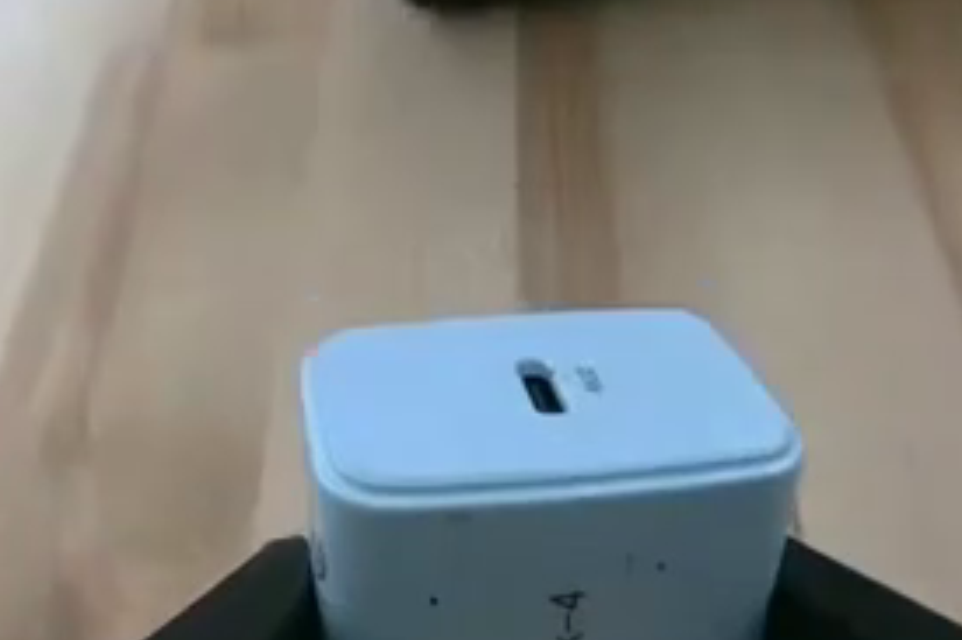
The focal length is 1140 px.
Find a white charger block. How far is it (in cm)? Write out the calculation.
Location: (533, 582)
Edges: (319, 606), (779, 573)
Size in the image = sqrt((779 - 319)^2 + (606 - 573)^2) = 461 px
True size ≈ 3.6 cm
Distance from the camera = focal length * true size / size in the image = 1140 * 3.6 / 461 = 8.9 cm
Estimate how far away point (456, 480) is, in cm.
8.0
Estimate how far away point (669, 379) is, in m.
0.092
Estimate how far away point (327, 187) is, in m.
0.234
